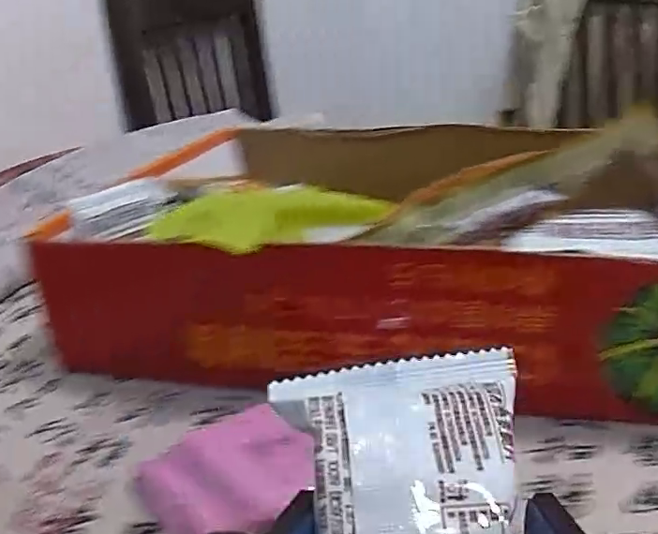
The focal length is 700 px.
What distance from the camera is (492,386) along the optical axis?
14.2cm

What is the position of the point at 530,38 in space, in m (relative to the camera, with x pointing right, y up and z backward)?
(0.396, 0.474, -1.329)

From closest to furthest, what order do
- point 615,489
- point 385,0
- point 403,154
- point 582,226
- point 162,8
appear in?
point 615,489 → point 582,226 → point 403,154 → point 162,8 → point 385,0

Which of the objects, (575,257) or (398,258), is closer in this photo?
(575,257)

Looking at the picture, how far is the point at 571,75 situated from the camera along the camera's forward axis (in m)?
1.33

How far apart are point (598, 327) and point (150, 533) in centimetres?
17.0

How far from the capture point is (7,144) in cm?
84.4

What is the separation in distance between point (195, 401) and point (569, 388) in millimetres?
154

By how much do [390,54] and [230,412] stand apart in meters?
1.77

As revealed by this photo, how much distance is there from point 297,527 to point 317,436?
0.078ft

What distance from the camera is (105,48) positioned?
99.6 centimetres

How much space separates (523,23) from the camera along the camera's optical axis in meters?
1.34

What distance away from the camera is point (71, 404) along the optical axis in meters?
0.30

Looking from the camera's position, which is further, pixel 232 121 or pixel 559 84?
pixel 559 84

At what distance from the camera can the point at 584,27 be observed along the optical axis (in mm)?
1301

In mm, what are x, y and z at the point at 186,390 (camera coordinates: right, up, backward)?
(-63, -53, -301)

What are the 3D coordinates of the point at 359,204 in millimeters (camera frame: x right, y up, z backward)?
(14, 30, -334)

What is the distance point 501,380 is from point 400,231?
0.543 feet

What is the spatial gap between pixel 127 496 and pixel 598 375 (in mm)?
177

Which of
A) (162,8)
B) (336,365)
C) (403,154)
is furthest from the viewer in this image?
(162,8)

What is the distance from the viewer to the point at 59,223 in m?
0.32

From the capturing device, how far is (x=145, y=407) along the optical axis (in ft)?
0.96

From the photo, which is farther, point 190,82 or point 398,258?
point 190,82
